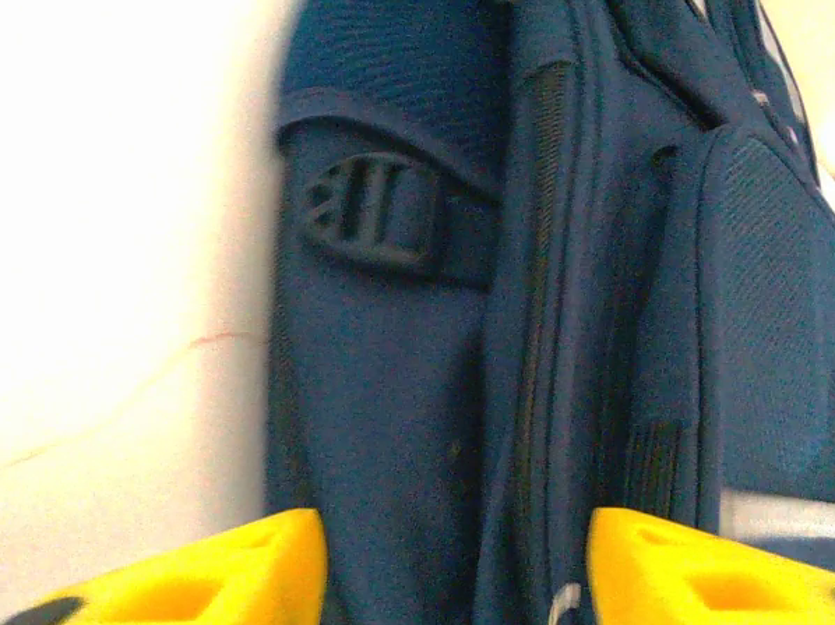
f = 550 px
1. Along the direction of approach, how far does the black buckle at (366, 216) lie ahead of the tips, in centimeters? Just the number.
9.2
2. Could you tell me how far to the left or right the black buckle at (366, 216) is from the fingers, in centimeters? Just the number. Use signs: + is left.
2.6
